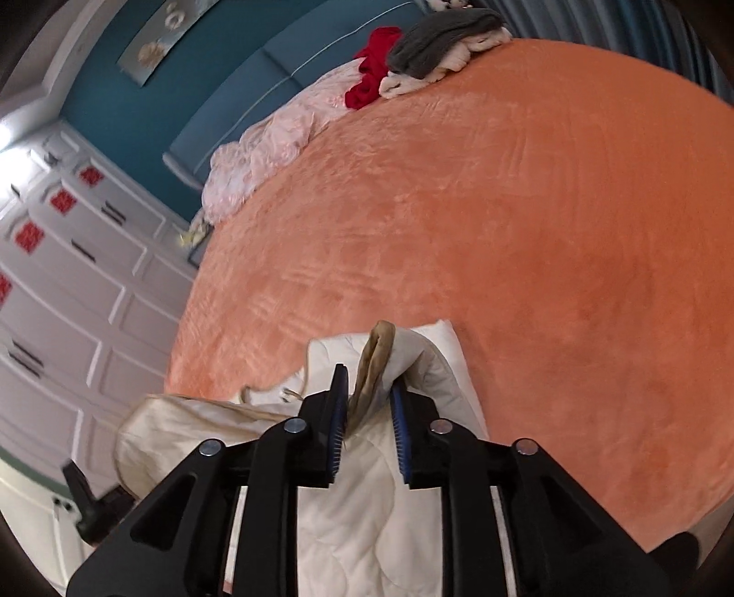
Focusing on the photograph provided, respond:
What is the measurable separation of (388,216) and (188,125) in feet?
5.82

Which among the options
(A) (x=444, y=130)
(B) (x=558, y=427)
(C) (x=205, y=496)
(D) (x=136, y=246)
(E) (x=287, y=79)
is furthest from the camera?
(D) (x=136, y=246)

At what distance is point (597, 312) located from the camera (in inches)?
7.25

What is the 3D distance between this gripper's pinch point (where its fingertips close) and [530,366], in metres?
0.16

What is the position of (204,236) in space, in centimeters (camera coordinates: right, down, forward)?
(-111.9, -42.9, 169.4)

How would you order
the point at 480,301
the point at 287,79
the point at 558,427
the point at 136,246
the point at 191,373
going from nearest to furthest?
the point at 558,427, the point at 480,301, the point at 191,373, the point at 287,79, the point at 136,246

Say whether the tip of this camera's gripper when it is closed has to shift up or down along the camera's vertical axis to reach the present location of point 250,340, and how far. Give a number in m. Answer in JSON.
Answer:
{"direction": "down", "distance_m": 0.046}

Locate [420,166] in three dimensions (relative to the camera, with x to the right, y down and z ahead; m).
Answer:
(0.099, -0.241, 0.469)

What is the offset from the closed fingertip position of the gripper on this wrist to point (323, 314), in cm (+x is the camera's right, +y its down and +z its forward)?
(-6.5, -1.3, 28.5)

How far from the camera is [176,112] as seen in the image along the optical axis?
125.2 centimetres

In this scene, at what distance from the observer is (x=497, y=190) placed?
32.9cm

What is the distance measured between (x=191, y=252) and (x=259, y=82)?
128.2 centimetres

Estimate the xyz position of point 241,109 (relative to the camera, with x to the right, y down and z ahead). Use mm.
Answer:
(-751, -1135, 1301)

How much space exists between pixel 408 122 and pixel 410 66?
11.68 inches

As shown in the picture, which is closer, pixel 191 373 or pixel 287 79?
pixel 191 373

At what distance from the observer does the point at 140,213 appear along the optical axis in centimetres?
153.8

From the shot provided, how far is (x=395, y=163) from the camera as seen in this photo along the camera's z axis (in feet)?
1.74

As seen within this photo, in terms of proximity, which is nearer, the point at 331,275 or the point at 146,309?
the point at 331,275

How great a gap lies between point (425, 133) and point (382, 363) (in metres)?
0.58

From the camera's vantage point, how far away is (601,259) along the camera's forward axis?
20.0 cm

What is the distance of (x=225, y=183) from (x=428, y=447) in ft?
5.11

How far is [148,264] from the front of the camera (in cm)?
147.1

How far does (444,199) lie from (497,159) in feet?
0.36

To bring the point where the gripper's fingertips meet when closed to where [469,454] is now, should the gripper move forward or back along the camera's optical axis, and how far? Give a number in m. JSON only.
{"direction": "back", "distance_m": 0.065}

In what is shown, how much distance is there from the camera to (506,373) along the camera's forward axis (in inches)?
8.52

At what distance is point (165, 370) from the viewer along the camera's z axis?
1.27 m

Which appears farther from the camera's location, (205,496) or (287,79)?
(287,79)
